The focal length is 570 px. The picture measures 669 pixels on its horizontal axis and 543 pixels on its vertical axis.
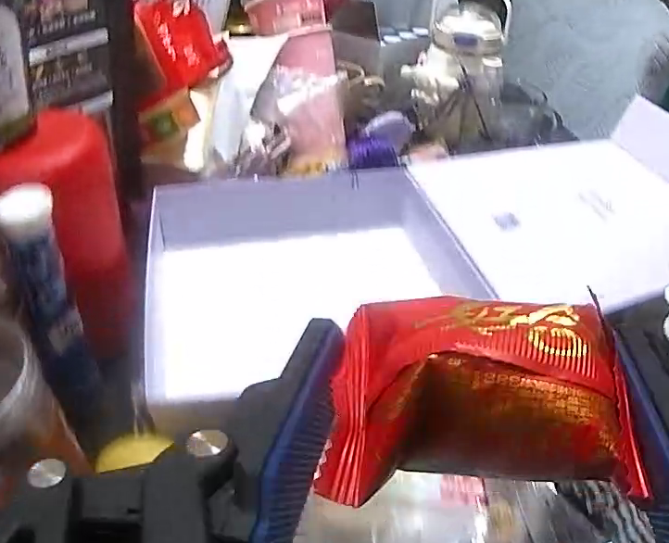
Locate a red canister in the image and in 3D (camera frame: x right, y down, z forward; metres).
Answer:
[65, 201], at (-0.159, -0.034, 0.304)

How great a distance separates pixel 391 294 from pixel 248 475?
0.366 meters

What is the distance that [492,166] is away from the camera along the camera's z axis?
484mm

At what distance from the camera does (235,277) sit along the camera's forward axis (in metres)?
0.453

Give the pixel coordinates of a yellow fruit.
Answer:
[132,451]

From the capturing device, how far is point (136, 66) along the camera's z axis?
0.419 metres

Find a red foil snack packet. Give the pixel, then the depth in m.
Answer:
(498, 391), 0.087 m

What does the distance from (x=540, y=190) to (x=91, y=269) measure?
0.350 m

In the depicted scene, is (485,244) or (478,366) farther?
(485,244)

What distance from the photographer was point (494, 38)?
582 millimetres

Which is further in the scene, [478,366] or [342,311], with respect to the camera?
[342,311]

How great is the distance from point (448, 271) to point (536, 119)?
0.203 m

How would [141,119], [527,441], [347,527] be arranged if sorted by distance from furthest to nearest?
[141,119], [347,527], [527,441]

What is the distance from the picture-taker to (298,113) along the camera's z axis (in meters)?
0.470

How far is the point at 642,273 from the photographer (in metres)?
0.354

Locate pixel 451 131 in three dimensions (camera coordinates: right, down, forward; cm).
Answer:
(12.1, -14.6, 57.1)

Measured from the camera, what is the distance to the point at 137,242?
0.479 metres

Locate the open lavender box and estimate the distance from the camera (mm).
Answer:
(285, 280), 453 mm

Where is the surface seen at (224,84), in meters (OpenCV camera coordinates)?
(-0.111, -0.174, 0.523)

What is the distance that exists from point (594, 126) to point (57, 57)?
2.205ft

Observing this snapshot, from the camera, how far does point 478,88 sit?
1.974ft
